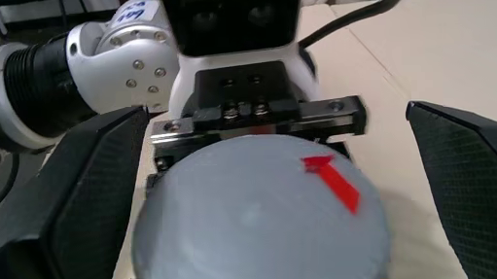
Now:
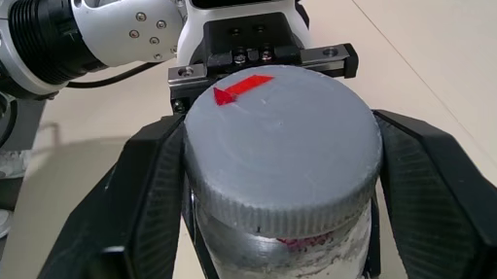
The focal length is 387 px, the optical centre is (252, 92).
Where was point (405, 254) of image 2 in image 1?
on the gripper
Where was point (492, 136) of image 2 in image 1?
out of view
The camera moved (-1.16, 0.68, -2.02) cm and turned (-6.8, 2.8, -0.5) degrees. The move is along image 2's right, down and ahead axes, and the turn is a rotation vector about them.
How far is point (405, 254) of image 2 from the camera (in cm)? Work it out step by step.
Match in image 1: it moves with the camera, so can't triangulate
Depth ≈ 7.9 cm
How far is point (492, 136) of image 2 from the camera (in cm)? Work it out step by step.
Match in image 1: out of view, so can't triangulate
Depth ≈ 36.6 cm
